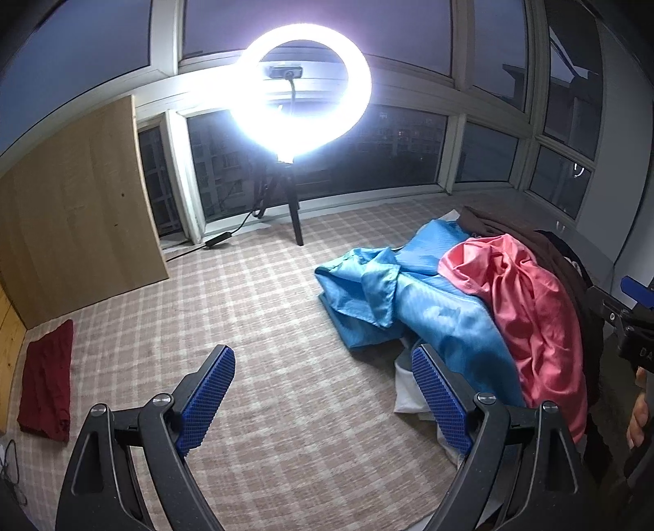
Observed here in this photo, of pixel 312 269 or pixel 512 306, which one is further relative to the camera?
pixel 312 269

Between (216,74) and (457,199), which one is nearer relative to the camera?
(216,74)

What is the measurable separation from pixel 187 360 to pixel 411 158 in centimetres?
85.0

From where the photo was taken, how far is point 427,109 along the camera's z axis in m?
0.613

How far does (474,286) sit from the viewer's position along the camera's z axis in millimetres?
267

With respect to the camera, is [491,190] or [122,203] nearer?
[122,203]

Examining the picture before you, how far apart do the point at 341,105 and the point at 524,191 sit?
136.2 cm

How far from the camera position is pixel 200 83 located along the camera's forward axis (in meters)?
0.345

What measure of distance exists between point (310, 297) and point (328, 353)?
0.118 m

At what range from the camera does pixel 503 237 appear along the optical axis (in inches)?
13.21

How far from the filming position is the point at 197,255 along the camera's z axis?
528 millimetres

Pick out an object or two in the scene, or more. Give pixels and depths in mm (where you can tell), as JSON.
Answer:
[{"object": "wooden panel", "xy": [72, 195]}, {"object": "blue garment", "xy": [409, 295], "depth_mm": 281}, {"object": "lit ring light", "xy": [304, 96]}, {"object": "dark red garment", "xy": [45, 392]}]

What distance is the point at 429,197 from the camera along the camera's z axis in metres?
0.830

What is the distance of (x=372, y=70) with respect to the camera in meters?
0.479

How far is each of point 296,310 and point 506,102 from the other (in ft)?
3.982

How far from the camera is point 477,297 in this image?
26.4 centimetres

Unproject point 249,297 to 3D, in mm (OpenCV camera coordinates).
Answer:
(-134, 40, 436)

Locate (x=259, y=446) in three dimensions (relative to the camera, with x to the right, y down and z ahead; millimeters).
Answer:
(-78, 205, 243)
